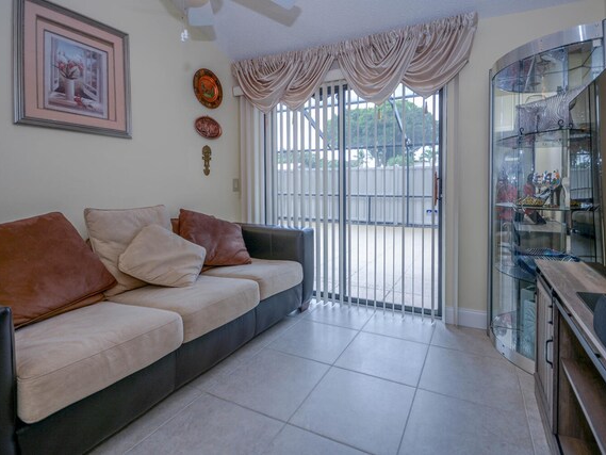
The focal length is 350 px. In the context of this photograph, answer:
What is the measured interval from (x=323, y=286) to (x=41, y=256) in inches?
84.9

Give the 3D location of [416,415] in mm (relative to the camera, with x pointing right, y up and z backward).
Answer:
(526, -865, -1615)

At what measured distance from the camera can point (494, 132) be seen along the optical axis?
233 centimetres

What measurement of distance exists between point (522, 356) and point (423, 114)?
1.76 m

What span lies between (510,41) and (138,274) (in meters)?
2.87

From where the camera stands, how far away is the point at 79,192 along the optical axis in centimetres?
223

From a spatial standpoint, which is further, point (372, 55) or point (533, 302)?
point (372, 55)

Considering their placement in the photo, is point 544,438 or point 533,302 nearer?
point 544,438

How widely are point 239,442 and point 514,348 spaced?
5.52 feet

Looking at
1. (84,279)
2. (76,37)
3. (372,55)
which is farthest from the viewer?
(372,55)

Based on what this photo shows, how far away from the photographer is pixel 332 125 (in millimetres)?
3037

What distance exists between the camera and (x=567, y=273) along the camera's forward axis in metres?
1.46

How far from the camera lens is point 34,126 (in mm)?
2005

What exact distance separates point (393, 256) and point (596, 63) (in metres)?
1.72

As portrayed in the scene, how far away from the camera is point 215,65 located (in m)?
3.22

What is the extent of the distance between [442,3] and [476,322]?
2.29 m

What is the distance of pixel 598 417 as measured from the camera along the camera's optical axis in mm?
999

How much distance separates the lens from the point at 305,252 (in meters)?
2.86

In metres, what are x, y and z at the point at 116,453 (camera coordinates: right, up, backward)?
(-0.74, -0.90, -1.39)

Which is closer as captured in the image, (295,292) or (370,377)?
(370,377)

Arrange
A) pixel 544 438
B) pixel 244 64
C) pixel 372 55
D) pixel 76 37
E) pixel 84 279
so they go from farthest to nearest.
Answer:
pixel 244 64
pixel 372 55
pixel 76 37
pixel 84 279
pixel 544 438

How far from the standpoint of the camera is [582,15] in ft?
7.28

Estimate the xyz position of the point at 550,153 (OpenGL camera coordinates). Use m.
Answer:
(1.44, 0.43, -2.04)
